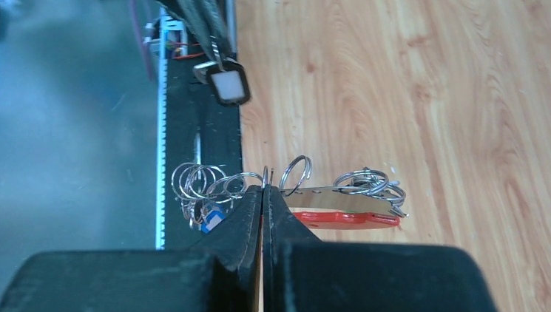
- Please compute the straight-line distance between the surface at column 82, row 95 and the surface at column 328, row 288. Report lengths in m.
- Approx. 0.604 m.
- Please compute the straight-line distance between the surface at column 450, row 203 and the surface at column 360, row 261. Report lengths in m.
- Approx. 0.460 m.
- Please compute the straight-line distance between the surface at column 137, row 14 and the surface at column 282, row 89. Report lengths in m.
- Approx. 0.303 m.
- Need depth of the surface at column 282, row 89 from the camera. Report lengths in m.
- Approx. 0.497 m.
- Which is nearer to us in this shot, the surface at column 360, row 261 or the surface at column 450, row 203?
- The surface at column 360, row 261.
